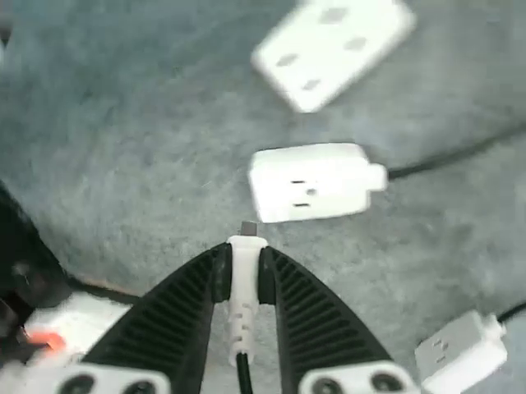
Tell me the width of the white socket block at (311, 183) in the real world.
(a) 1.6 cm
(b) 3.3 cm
(b) 3.3 cm
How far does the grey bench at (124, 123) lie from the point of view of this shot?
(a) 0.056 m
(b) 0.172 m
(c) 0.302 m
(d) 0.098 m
(b) 0.172 m
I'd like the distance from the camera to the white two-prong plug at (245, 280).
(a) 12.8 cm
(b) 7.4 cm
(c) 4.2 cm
(a) 12.8 cm
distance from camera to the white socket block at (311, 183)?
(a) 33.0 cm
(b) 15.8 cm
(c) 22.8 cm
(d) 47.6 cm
(b) 15.8 cm
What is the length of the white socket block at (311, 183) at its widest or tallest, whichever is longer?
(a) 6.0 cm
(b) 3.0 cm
(a) 6.0 cm
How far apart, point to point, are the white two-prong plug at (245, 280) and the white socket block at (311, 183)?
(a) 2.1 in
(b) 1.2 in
(a) 2.1 in
